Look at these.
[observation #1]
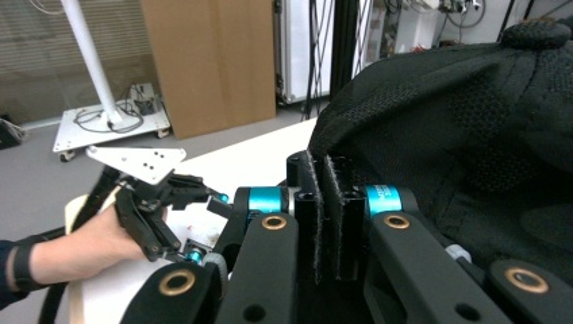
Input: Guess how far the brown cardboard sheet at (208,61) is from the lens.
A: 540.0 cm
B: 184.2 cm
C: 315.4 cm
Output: B
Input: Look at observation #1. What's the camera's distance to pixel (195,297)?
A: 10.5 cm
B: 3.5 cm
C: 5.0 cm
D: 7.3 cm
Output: C
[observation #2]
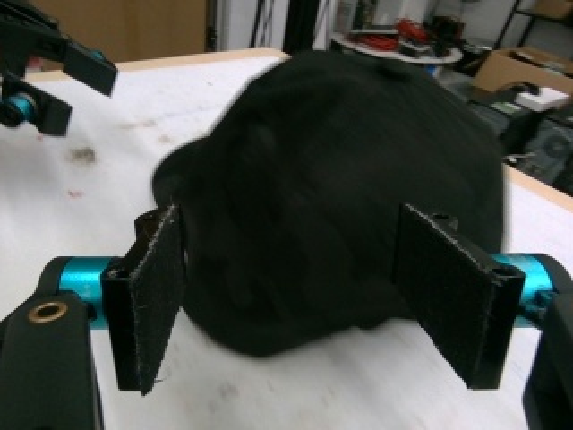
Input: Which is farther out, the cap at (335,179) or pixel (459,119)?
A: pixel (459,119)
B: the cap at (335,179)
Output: A
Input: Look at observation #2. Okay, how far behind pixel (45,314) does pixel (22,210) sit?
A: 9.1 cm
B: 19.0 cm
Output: B
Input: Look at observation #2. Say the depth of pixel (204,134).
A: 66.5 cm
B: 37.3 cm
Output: B
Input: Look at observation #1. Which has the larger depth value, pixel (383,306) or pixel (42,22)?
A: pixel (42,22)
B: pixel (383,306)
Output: A
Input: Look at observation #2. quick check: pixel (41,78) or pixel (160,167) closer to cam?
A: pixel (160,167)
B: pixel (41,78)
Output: A
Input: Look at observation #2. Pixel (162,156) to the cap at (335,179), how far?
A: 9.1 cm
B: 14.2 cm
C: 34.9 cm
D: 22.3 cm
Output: D
